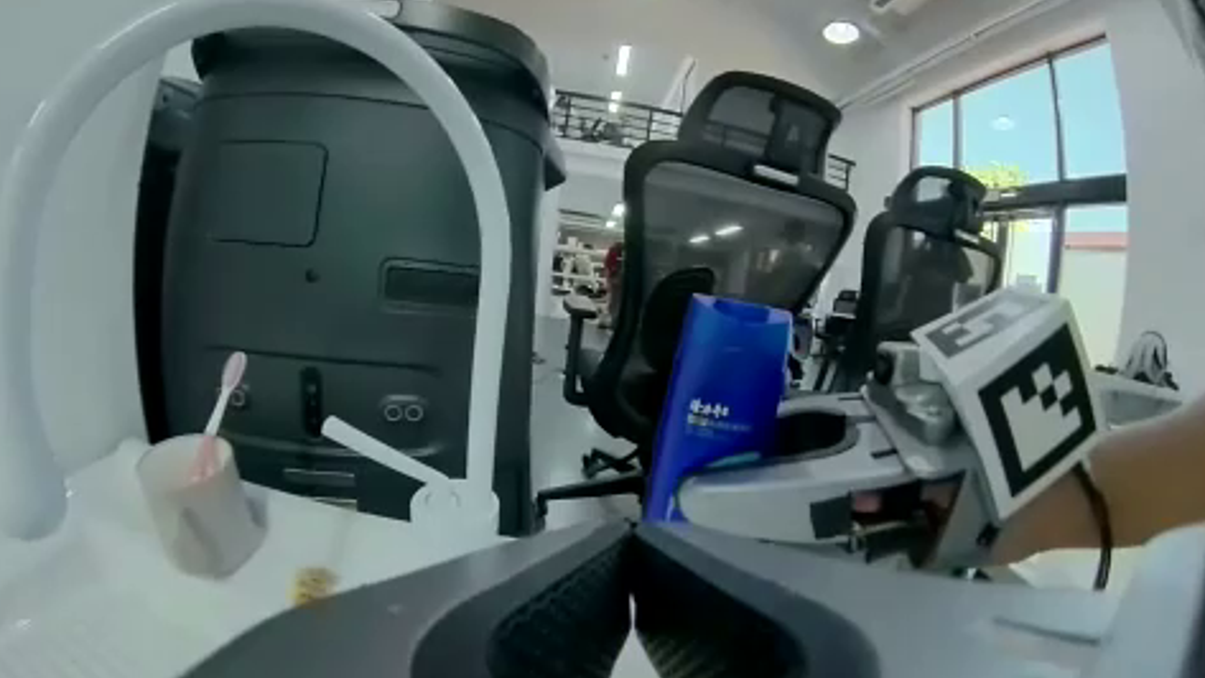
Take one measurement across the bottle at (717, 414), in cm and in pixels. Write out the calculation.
Physical size ≈ 5.3 cm
Edges: (664, 404), (774, 426)
Size in pixels = sqrt((774 - 664)^2 + (426 - 404)^2) = 112 px
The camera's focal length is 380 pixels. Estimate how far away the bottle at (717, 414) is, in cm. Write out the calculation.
Distance = focal length * physical size / size in pixels = 380 * 5.3 / 112 = 18.0 cm
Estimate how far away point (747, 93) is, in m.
0.615
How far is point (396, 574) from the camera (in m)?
0.256
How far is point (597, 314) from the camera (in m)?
0.979
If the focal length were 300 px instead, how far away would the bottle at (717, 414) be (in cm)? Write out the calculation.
Distance = focal length * physical size / size in pixels = 300 * 5.3 / 112 = 14.2 cm
